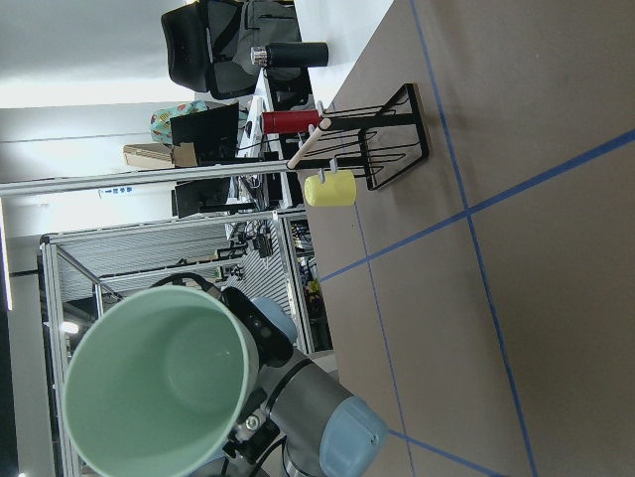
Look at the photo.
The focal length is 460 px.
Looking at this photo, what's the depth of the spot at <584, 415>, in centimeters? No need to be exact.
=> Approx. 54 cm
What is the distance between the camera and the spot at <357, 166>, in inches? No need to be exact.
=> Approx. 40 in
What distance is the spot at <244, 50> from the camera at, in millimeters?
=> Approx. 2378 mm
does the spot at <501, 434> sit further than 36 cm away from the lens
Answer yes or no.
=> Yes
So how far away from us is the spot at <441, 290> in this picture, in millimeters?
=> Approx. 791 mm
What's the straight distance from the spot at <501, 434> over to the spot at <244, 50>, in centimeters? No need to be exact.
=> Approx. 221 cm
